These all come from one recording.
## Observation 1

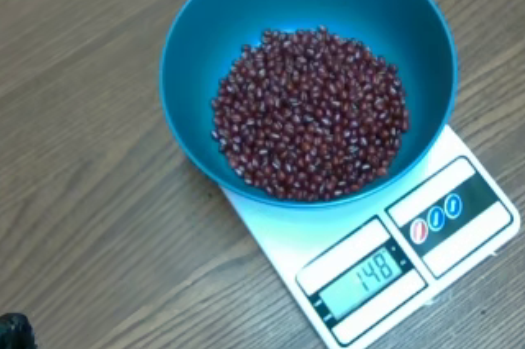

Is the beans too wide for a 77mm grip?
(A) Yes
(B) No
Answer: (A) Yes
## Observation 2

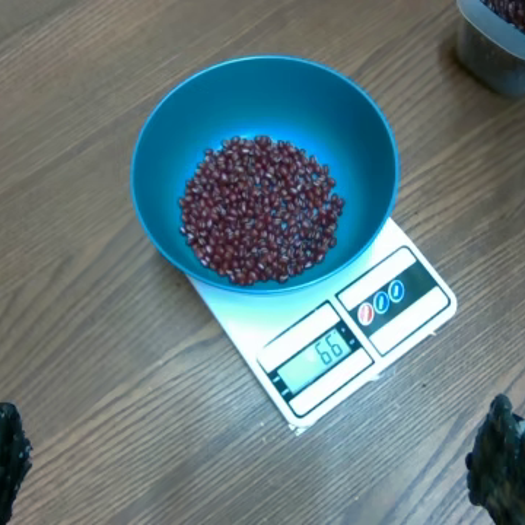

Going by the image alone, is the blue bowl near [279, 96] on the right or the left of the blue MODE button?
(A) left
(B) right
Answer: (A) left
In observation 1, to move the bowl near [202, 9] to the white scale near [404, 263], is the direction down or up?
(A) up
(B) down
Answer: (B) down
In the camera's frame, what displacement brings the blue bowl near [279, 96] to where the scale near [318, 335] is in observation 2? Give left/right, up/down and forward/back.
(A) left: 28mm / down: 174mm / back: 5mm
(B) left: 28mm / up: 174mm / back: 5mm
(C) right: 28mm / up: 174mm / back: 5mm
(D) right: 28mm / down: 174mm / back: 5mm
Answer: (D) right: 28mm / down: 174mm / back: 5mm
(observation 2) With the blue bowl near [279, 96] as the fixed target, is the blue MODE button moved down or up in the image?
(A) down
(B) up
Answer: (B) up
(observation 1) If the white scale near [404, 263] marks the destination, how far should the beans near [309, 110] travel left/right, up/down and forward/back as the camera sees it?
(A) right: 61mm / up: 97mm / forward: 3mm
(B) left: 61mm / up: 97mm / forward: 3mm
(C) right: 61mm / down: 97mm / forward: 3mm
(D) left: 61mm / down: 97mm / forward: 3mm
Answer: (C) right: 61mm / down: 97mm / forward: 3mm
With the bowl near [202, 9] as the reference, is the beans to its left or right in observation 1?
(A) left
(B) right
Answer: (B) right
